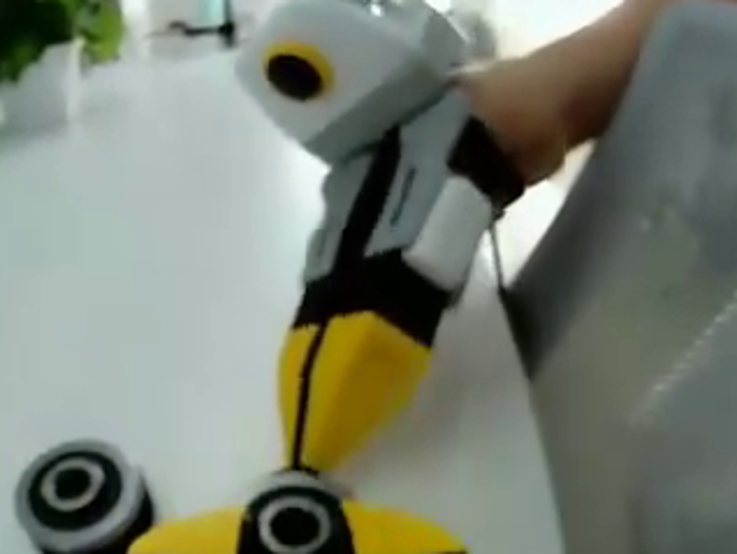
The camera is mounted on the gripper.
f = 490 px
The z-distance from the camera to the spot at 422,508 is 6in.
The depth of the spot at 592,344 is 8in.
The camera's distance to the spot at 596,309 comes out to 8in.
